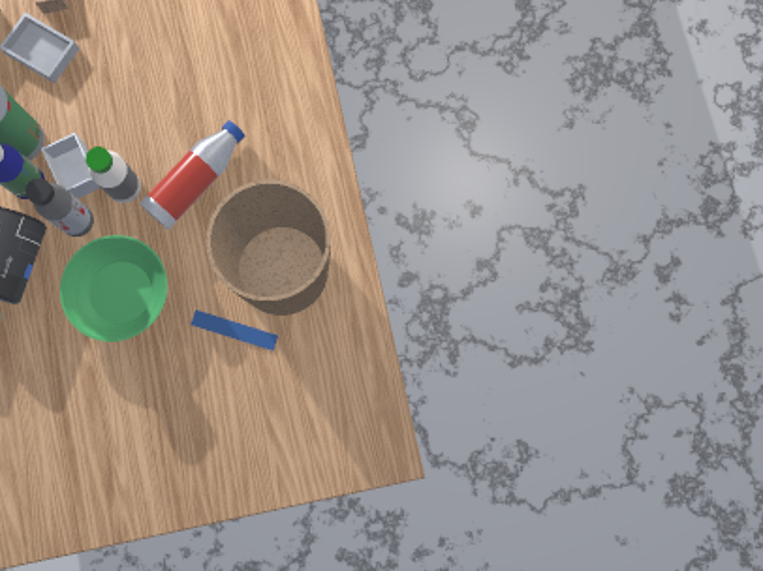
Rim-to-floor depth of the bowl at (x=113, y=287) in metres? 0.032 m
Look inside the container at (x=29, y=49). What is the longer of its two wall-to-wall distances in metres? 0.076 m
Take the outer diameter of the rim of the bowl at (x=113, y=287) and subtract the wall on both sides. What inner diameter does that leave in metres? 0.131 m
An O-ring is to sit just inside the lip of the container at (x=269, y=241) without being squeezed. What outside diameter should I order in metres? 0.129 m
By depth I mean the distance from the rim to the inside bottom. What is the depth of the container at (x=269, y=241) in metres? 0.163 m
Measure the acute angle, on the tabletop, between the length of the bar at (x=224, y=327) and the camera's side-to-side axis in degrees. 17 deg
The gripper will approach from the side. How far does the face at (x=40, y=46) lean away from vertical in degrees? 90 deg
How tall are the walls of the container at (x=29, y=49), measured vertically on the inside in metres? 0.017 m
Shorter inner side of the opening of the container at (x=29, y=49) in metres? 0.052 m
